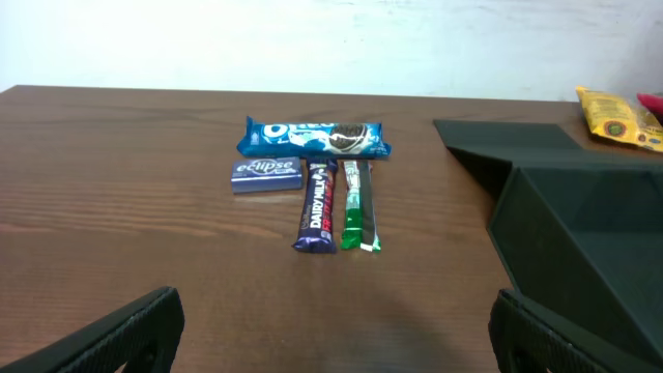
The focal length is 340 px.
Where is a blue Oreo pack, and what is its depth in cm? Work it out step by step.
Pixel: (329, 140)
Endpoints: (244, 137), (381, 138)
Size in the image = √((381 − 244)² + (138 − 137)²) = 137 px
Actual size ≈ 17.0 cm
Distance = focal length × actual size ÷ size in the image = 340 × 17.0 ÷ 137 = 42.2 cm
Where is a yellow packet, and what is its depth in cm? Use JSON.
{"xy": [623, 122], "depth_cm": 48.7}
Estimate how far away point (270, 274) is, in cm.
29.7
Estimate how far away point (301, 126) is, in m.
0.42
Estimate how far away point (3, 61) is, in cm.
60.5
